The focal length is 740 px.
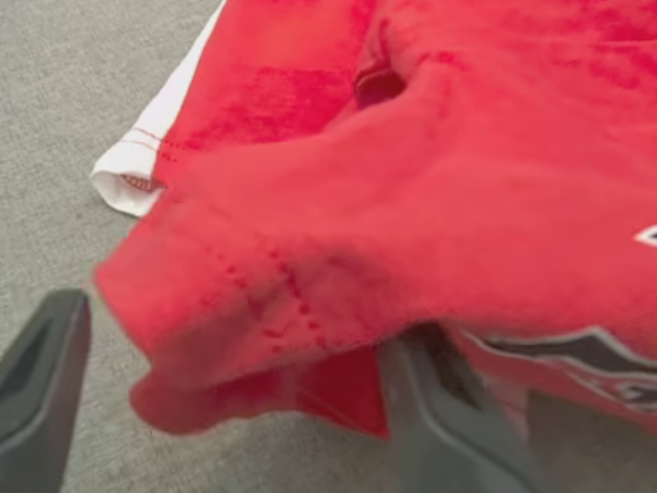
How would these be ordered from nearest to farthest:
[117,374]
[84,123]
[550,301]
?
[550,301]
[117,374]
[84,123]

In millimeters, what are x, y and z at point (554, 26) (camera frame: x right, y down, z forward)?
(52, -52, 186)

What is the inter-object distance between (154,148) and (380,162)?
110mm

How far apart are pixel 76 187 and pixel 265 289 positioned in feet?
0.475

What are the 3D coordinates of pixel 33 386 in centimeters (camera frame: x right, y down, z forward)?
(-3.4, 1.6, 7.9)

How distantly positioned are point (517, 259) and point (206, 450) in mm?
92

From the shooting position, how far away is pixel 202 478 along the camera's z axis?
0.522ft

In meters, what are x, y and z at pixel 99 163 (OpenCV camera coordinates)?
(-0.067, -0.025, 0.206)

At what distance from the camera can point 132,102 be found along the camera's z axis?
247mm

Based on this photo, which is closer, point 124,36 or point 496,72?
point 496,72

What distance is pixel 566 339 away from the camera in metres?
0.102

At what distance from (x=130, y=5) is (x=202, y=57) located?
9.0 centimetres

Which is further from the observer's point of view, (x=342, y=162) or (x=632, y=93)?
(x=632, y=93)

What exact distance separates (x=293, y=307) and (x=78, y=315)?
0.092 ft

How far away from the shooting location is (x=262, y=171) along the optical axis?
0.359 feet

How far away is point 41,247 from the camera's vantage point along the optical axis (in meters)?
0.201

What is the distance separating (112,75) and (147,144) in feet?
0.206

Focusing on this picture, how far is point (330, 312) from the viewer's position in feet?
0.311

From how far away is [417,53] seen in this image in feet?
0.527

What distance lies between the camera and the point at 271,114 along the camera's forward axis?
0.218 m

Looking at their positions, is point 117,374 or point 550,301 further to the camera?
point 117,374

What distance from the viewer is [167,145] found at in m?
0.211

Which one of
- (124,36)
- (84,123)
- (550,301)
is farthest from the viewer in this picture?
(124,36)
